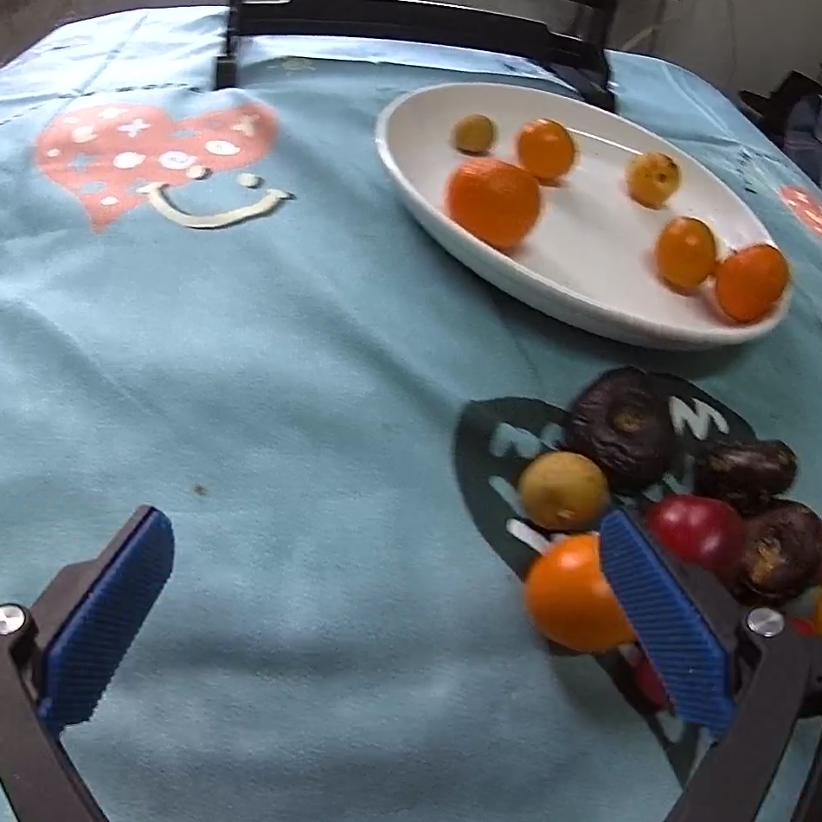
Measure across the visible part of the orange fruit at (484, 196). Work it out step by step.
Real size ≈ 4.5 cm
Edge pixels: (449, 178), (535, 222)
Size in the image = √((535 - 449)² + (222 - 178)²) = 97 px
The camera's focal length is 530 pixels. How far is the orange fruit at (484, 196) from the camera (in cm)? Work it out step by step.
Distance = focal length × real size / size in the image = 530 × 4.5 / 97 = 24.6 cm
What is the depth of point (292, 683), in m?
0.127
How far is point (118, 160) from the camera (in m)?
0.267
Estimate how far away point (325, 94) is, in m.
0.350
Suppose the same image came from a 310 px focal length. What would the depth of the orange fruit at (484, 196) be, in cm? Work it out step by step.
Distance = focal length × real size / size in the image = 310 × 4.5 / 97 = 14.4 cm
